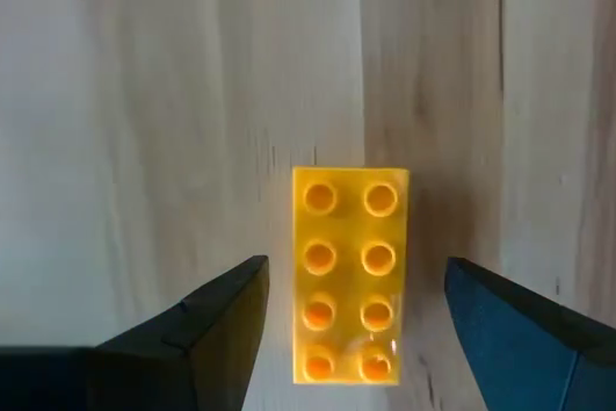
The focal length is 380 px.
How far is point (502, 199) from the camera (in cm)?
12.1
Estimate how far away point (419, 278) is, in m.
0.12
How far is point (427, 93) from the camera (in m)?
0.12
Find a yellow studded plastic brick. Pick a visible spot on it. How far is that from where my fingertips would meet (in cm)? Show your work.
Where the fingertips would meet: pixel (364, 275), depth ≈ 11.0 cm
Yellow studded plastic brick: pixel (348, 200), depth ≈ 9.9 cm
Forward = object depth - fingertip depth = 9.9 - 11.0 = -1.1 cm
Right of the fingertips ≈ -0.5 cm
Down from the fingertips ≈ -2.2 cm
Total distance = sqrt(forward^2 + right^2 + down^2) = sqrt((-1.1)^2 + (-0.5)^2 + (-2.2)^2) = 2.5 cm
